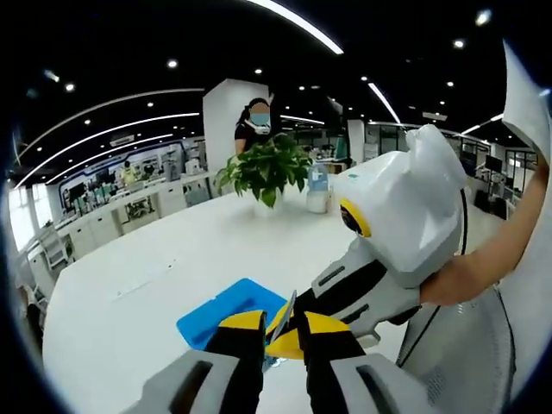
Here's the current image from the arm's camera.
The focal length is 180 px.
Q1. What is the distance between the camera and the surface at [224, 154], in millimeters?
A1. 2976 mm

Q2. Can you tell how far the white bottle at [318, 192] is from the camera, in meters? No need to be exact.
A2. 0.74 m

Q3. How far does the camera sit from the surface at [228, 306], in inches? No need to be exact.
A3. 12 in

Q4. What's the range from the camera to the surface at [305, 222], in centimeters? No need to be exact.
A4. 69 cm

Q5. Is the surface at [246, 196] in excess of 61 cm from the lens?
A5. yes

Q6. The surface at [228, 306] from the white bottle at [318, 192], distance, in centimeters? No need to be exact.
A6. 57 cm

